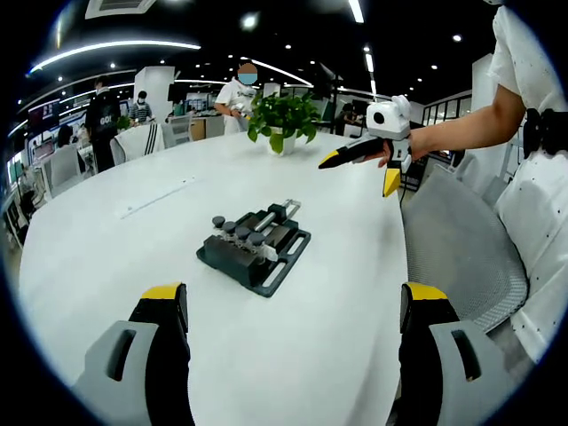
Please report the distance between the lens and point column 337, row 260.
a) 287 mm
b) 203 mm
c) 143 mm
a
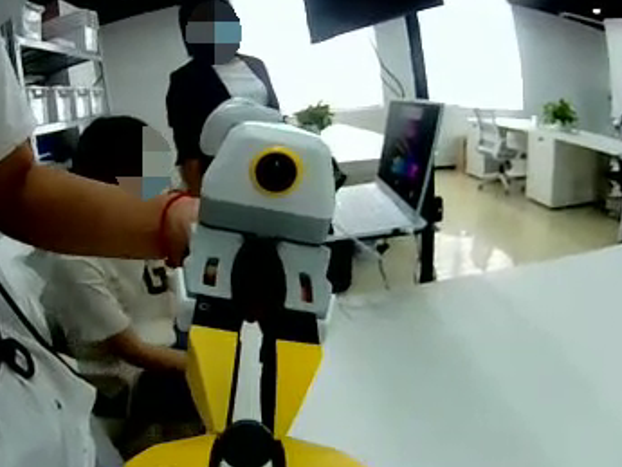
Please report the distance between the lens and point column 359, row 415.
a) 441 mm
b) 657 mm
a
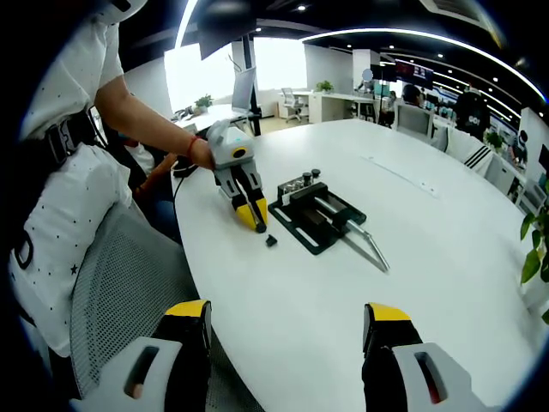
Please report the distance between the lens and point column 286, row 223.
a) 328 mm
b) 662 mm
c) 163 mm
a
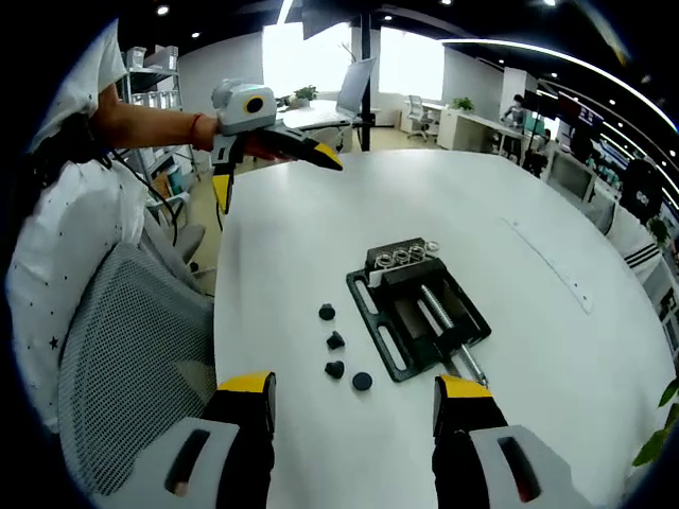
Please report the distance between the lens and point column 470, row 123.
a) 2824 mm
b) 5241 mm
a
